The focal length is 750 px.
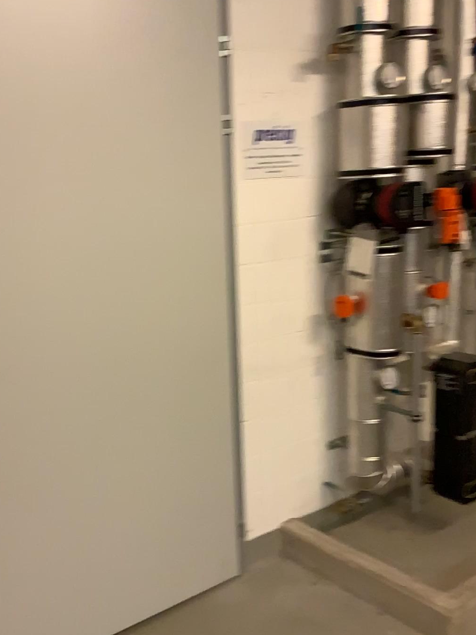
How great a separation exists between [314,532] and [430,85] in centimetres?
185

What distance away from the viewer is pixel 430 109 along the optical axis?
2904 mm

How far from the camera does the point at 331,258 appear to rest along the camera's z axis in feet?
9.96

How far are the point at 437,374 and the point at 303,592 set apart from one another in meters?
1.01

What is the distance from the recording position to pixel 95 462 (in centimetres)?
243

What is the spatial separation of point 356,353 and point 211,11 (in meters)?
1.35

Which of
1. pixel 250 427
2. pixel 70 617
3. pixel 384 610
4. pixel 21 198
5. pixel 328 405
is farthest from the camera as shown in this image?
pixel 328 405

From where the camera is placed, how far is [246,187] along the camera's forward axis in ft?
8.84

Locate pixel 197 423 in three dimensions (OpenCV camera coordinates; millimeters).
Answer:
(-145, 381, 2693)

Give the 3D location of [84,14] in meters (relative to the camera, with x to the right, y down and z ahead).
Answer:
(-0.45, -0.89, 2.19)

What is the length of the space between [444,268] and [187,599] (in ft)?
5.89

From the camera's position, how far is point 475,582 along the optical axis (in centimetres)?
261

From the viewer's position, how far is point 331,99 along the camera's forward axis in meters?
2.92

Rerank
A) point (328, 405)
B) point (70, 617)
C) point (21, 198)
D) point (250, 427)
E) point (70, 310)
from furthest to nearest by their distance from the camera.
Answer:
point (328, 405) > point (250, 427) > point (70, 617) > point (70, 310) > point (21, 198)

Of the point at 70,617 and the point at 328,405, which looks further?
the point at 328,405

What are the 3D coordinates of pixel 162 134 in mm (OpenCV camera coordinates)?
(-245, -593, 2427)

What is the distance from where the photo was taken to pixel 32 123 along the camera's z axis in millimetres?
2126

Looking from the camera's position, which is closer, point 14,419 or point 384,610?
point 14,419

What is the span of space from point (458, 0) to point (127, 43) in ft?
4.91

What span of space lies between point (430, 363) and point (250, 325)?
2.69ft

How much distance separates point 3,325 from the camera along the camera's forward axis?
2.15m

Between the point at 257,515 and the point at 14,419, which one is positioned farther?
the point at 257,515

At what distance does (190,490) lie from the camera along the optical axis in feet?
8.92
